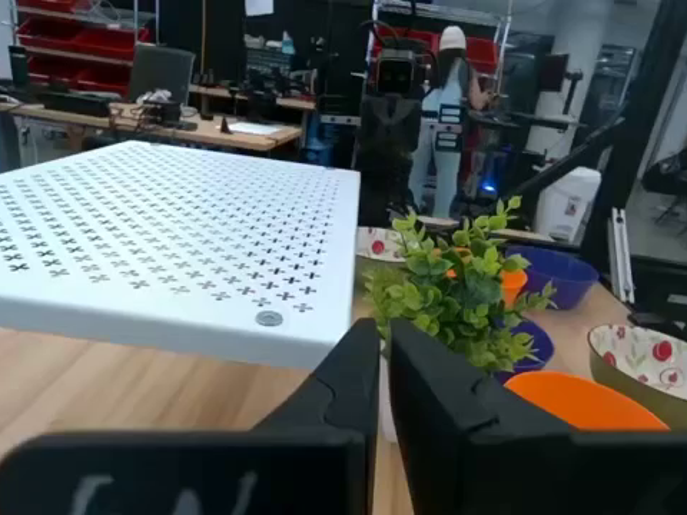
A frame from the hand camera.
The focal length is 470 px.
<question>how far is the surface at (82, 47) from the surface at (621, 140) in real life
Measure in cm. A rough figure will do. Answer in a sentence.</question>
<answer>Measured point to point, the surface at (621, 140) and the surface at (82, 47) are 447 centimeters apart.</answer>
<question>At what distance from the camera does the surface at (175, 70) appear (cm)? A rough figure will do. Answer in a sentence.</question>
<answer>In camera coordinates, the surface at (175, 70) has a depth of 307 centimeters.</answer>
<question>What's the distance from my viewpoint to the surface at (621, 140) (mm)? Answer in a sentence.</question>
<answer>Seen from the camera, the surface at (621, 140) lies at a depth of 713 millimeters.</answer>
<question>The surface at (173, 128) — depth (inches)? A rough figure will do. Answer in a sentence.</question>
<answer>Measured from the camera, the surface at (173, 128) is 81 inches away.</answer>
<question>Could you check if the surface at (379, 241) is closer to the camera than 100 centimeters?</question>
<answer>yep</answer>
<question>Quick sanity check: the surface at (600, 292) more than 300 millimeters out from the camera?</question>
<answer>yep</answer>
